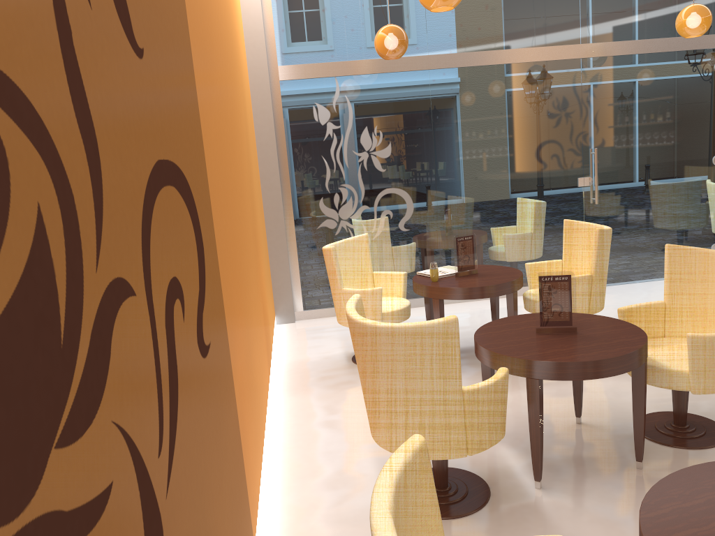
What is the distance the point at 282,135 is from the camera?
6332 mm

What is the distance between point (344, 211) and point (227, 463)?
4.61 m

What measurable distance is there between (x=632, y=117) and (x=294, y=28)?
373 centimetres

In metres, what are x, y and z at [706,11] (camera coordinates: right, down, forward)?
(3.10, -2.28, 5.51)

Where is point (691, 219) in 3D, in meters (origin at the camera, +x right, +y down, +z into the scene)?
(3.77, -0.55, 6.98)

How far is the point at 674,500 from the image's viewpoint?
173 cm

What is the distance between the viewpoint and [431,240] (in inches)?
264

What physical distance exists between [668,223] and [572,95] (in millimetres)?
1843

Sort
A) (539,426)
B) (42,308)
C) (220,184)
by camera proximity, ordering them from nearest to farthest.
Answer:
(42,308), (220,184), (539,426)

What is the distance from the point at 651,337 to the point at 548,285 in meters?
0.98

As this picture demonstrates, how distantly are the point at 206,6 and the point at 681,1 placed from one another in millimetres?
5723

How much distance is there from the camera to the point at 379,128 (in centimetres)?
644

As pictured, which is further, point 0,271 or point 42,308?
point 42,308

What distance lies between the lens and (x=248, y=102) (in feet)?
18.4

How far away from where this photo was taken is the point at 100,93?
108 cm

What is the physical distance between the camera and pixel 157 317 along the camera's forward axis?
4.35 ft

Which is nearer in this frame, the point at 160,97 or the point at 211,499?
the point at 160,97

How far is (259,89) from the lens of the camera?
20.2 ft

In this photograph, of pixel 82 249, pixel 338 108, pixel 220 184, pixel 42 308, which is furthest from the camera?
pixel 338 108

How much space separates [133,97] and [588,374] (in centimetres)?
236

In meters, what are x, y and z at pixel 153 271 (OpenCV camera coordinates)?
(-0.44, 0.01, 1.33)

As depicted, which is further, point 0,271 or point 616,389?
point 616,389

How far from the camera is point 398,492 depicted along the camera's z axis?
54.0 inches
